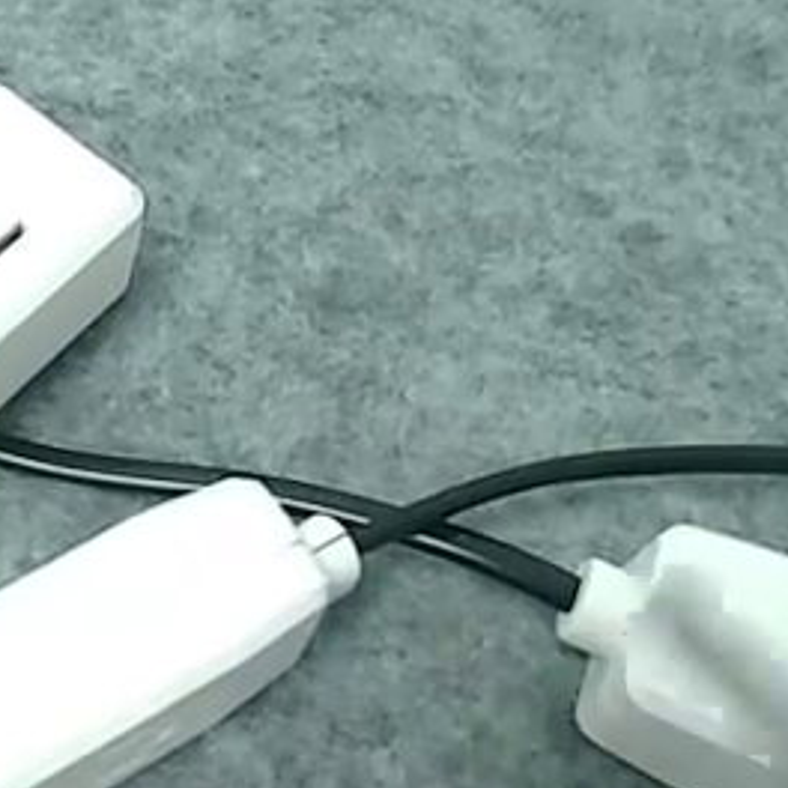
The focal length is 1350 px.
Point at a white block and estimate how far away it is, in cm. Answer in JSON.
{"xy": [117, 658], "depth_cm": 12.6}
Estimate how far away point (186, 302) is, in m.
0.16
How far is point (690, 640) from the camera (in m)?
0.14
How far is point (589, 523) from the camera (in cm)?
16.5
